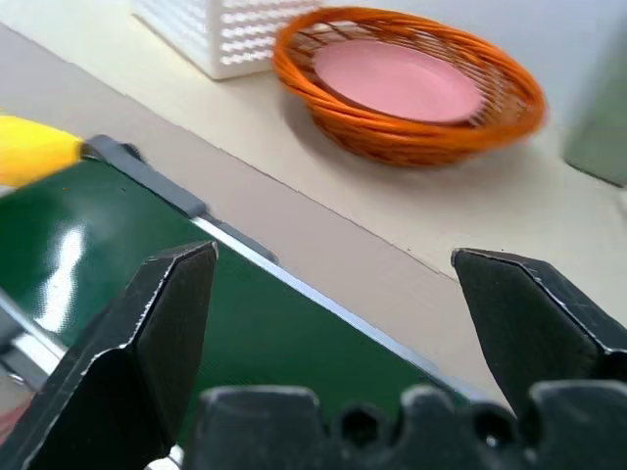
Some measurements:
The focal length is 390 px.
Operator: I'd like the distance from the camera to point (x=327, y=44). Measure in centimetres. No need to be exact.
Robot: 40 centimetres from the camera.
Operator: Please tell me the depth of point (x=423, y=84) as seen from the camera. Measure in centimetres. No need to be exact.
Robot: Depth: 40 centimetres.
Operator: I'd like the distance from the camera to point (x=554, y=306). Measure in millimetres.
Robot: 66 millimetres or so.
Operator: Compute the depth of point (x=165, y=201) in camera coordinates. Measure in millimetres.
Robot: About 189 millimetres from the camera.
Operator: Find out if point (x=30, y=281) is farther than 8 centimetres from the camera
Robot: Yes.
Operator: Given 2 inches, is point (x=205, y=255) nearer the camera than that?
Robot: No.
